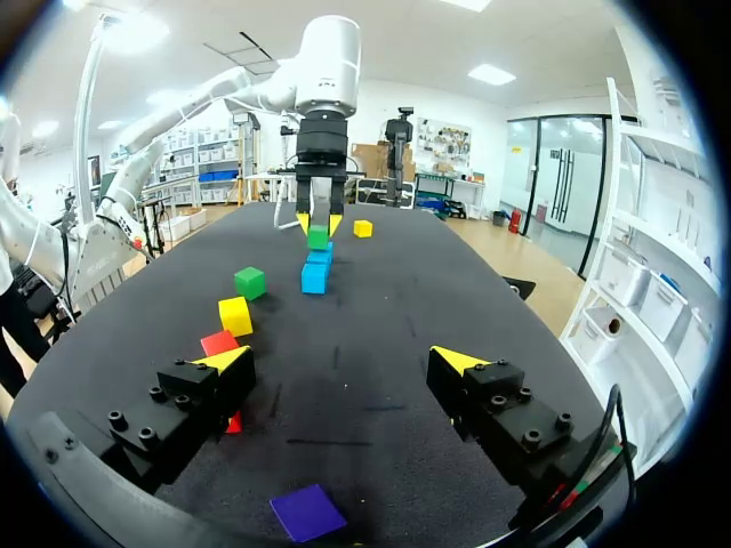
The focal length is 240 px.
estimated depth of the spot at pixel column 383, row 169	391cm
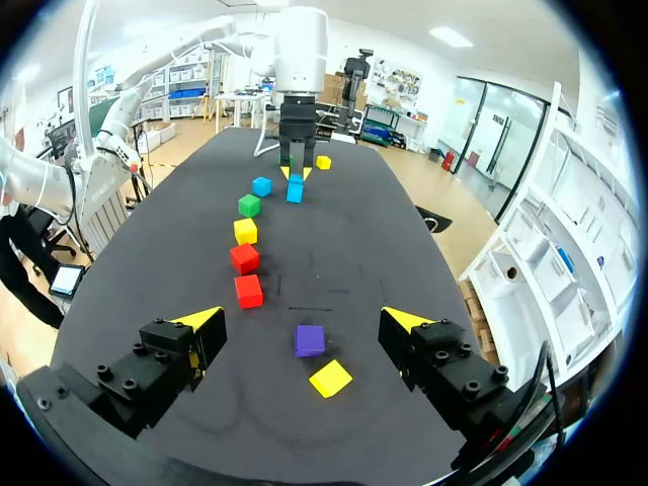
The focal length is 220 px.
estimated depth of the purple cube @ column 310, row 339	21cm
